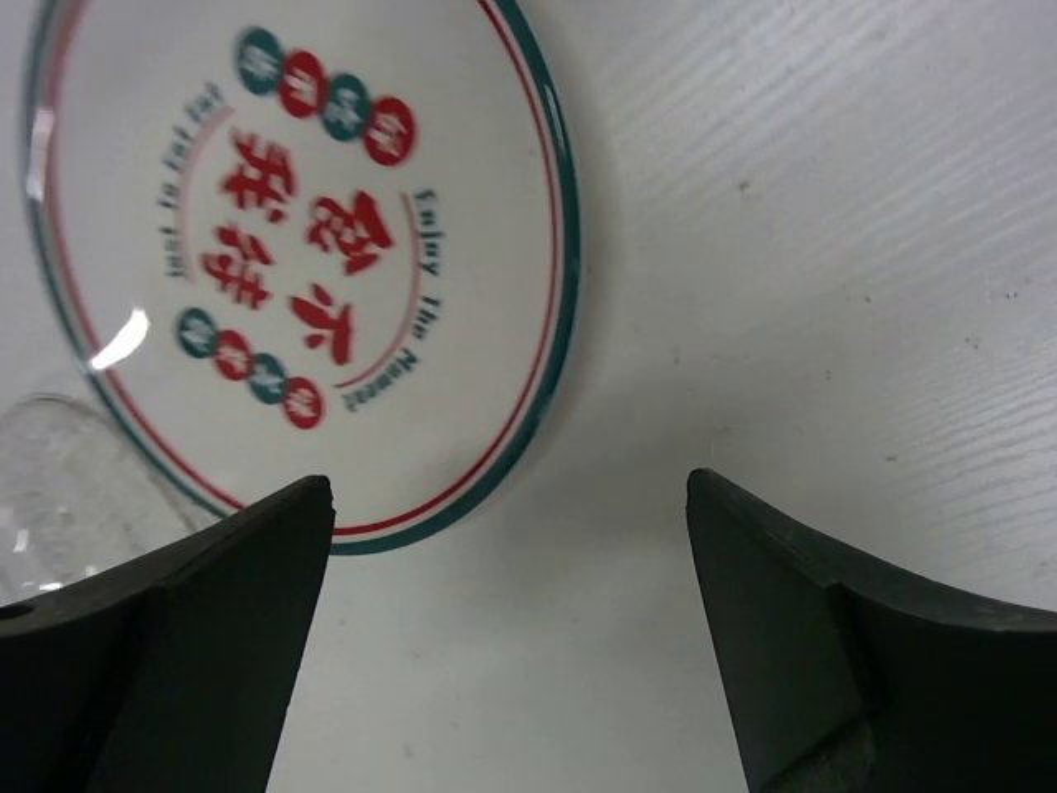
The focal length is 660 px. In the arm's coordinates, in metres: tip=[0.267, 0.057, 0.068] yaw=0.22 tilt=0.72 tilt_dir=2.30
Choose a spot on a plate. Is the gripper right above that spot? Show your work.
Plate: pixel (306, 215)
Going straight down, the gripper lands at: (578, 428)
Gap right in the picture ~ -0.090 m
Gap up in the picture ~ 0.062 m
Picture right, in the arm's axes = (cos(yaw), sin(yaw)) = (cos(0.22), sin(0.22)) = (0.976, 0.218)
Picture up, in the arm's axes = (-sin(yaw), cos(yaw)) = (-0.218, 0.976)
Move = gap right * picture right + gap up * picture up = -0.090 * (0.976, 0.218) + 0.062 * (-0.218, 0.976) = (-0.101, 0.041) m
Target = tip + move = (0.267, 0.057) + (-0.101, 0.041) = (0.166, 0.098) m
Distance to move = sqrt((-0.101)**2 + 0.041**2) = 0.109 m
Lined up (within 0.02 m)? 0.109 >= 0.02, so no
